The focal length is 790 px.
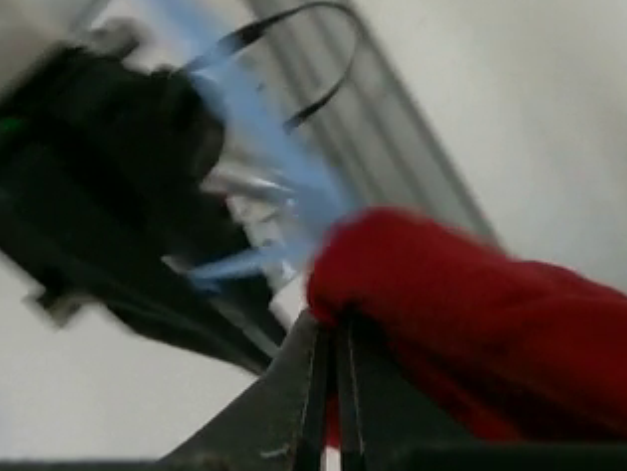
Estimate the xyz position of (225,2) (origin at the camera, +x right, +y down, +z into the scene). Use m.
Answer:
(-0.078, -0.209, 0.697)

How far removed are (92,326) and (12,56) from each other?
577 millimetres

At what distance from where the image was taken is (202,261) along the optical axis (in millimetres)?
255

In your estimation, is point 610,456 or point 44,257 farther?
point 44,257

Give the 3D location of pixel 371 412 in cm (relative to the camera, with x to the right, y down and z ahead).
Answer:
(0.7, 2.1, 9.4)

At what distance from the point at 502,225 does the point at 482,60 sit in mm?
116

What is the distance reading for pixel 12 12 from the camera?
0.193 meters

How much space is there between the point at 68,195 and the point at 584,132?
1.123 feet

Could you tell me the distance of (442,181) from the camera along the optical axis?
531mm

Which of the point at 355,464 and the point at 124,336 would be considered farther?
the point at 124,336

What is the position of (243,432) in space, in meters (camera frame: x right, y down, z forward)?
(-0.008, 0.022, 0.089)

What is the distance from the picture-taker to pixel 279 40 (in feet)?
2.149

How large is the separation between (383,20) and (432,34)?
0.049 m

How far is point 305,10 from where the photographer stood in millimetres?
640

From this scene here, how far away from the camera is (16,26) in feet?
0.650

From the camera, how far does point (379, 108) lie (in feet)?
1.892

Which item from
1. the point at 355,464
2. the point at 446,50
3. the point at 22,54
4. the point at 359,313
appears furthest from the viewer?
the point at 446,50

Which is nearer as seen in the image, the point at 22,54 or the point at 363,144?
the point at 22,54

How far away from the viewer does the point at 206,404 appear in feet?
2.100

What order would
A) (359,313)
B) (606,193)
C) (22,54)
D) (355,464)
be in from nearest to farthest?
(355,464) < (359,313) < (22,54) < (606,193)

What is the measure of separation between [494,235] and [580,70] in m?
0.116

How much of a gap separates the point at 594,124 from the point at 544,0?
0.309 feet

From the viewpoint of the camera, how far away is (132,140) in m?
0.238
